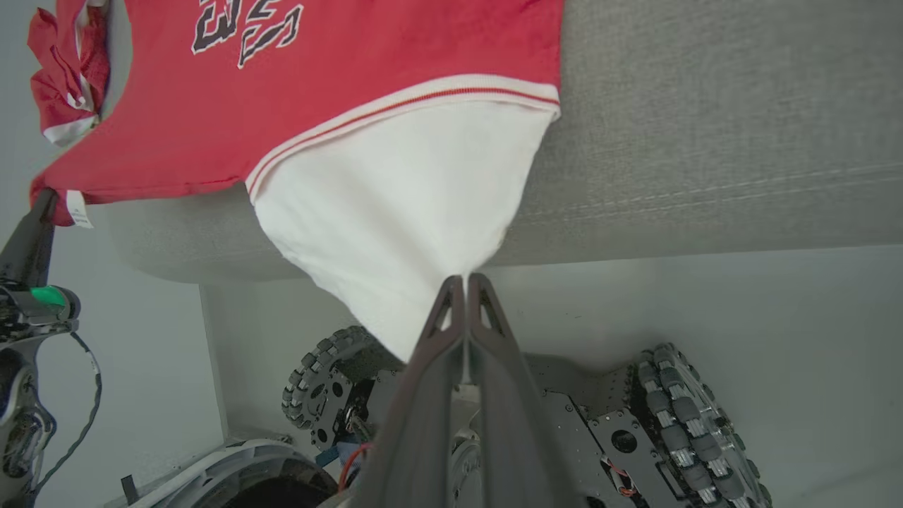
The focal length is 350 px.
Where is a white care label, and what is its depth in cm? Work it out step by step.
Pixel: (76, 207)
Edge pixels: (71, 190), (83, 226)
Apparent size = sqrt((83 - 71)^2 + (226 - 190)^2) = 38 px
Physical size: about 3.0 cm
Depth = focal length * physical size / apparent size = 350 * 3.0 / 38 = 27.6 cm
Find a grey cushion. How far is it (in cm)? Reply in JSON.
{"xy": [722, 149], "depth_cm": 15.3}
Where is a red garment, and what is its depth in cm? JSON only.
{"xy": [255, 68], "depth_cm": 22.3}
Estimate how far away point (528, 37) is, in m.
0.15
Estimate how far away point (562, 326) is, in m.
0.54
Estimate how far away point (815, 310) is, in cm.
39.0
